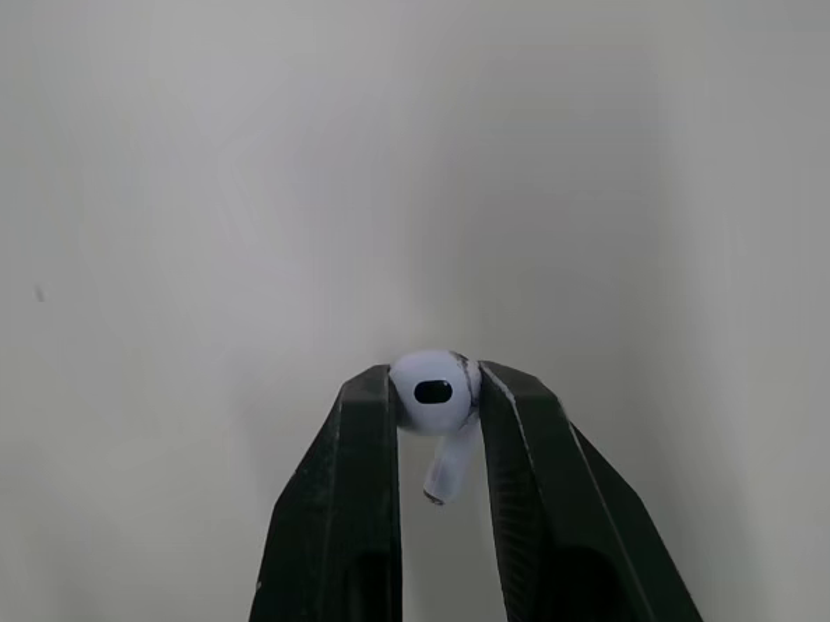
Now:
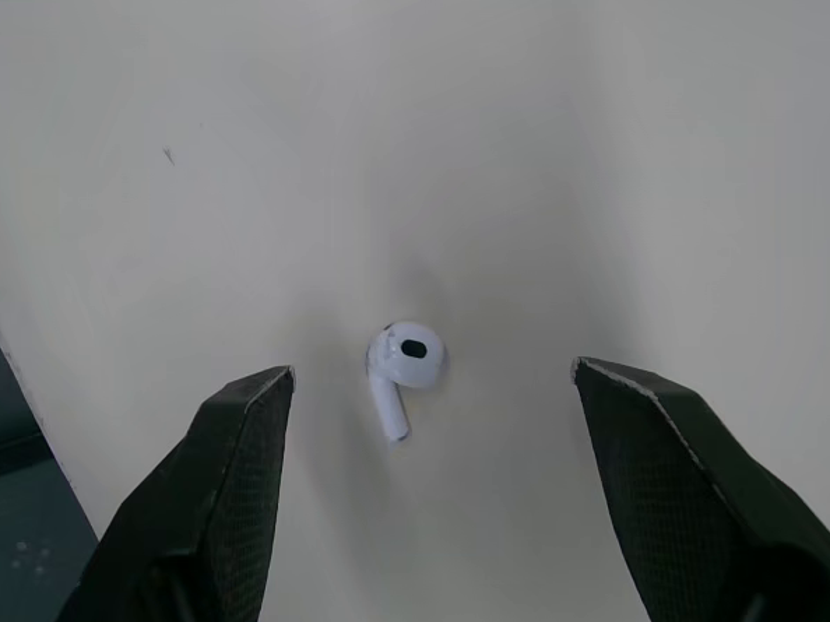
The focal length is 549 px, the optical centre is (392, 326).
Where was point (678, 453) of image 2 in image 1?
on the gripper
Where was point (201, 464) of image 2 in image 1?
on the gripper
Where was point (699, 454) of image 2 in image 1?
on the gripper
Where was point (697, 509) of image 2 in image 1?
on the gripper
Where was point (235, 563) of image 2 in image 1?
on the gripper
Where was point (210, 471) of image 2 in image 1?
on the gripper
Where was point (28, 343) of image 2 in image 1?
out of view
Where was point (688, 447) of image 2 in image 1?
on the gripper
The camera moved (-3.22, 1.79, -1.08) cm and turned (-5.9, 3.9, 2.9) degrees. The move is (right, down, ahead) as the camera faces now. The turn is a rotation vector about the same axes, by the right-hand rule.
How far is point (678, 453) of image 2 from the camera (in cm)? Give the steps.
Match in image 1: it moves with the camera, so can't triangulate
Estimated depth: about 6.7 cm
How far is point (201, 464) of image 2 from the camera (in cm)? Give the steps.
Match in image 1: it moves with the camera, so can't triangulate
Estimated depth: about 6.6 cm
